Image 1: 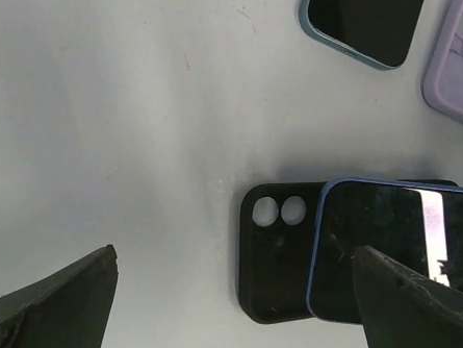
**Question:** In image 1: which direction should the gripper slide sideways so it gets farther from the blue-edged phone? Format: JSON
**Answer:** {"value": "left"}

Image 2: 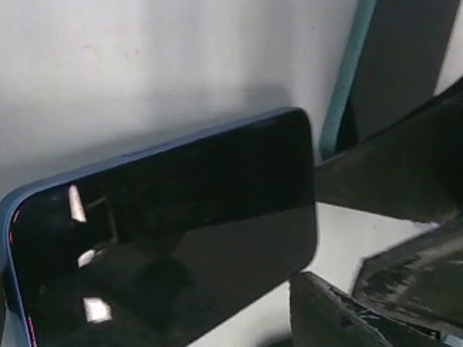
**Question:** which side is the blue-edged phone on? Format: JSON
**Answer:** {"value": "left"}

